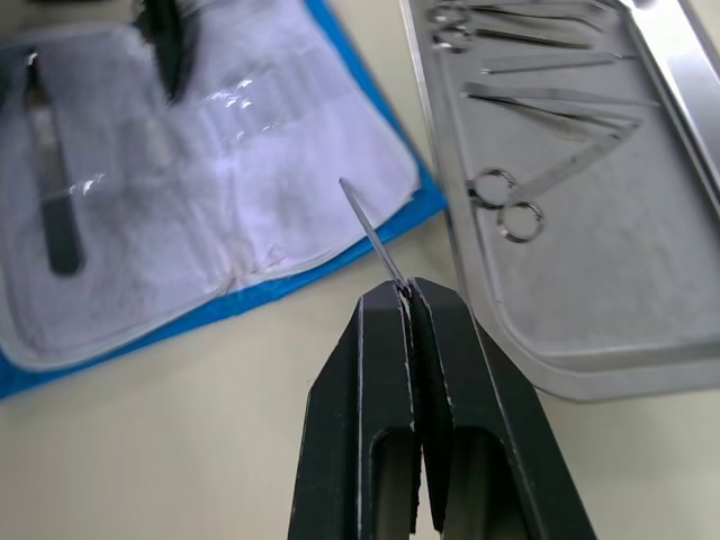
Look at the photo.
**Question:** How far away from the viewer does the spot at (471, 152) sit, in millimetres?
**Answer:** 239mm

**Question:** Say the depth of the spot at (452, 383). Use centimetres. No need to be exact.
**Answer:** 6cm

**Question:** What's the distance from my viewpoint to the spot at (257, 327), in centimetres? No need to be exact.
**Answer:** 18cm

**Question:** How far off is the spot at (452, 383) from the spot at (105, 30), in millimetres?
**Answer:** 249mm

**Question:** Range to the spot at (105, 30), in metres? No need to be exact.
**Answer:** 0.22m

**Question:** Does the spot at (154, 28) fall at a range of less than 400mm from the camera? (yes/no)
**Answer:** yes

